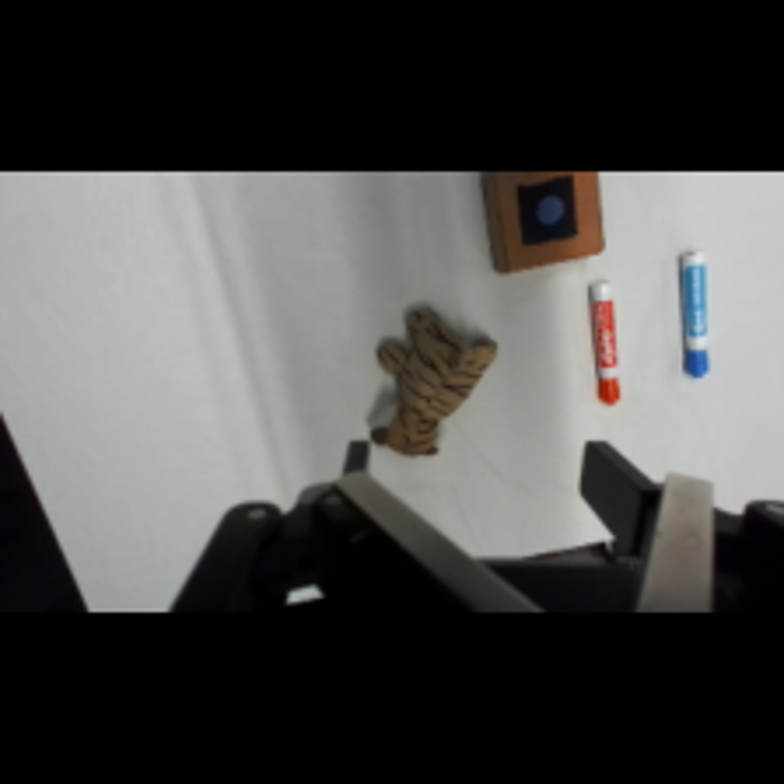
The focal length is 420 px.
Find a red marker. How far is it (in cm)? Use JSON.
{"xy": [603, 341], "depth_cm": 42.1}
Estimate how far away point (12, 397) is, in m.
0.424
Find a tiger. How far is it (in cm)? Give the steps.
Location: (432, 379)
Endpoints: (380, 441), (453, 326)
Span in pixels = sqrt((453 - 380)^2 + (441 - 326)^2) = 136 px
Actual span: about 14.1 cm
Depth = focal length * actual span / span in pixels = 420 * 14.1 / 136 = 43.5 cm
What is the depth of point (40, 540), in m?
0.460
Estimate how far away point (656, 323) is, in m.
0.433
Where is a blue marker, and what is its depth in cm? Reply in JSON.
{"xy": [694, 313], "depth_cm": 41.8}
